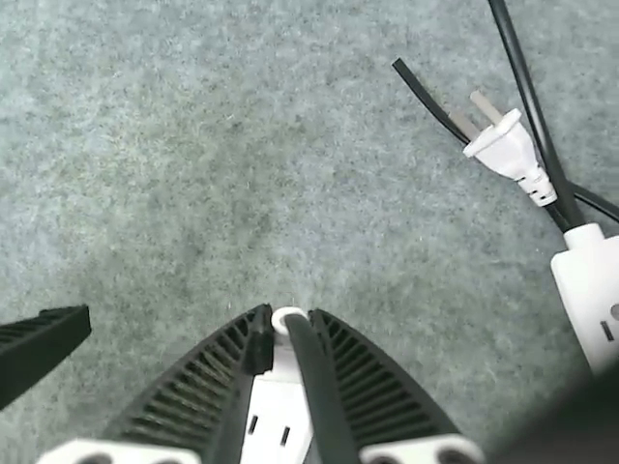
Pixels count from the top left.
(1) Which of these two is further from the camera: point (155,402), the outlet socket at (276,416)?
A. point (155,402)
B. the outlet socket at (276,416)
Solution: B.
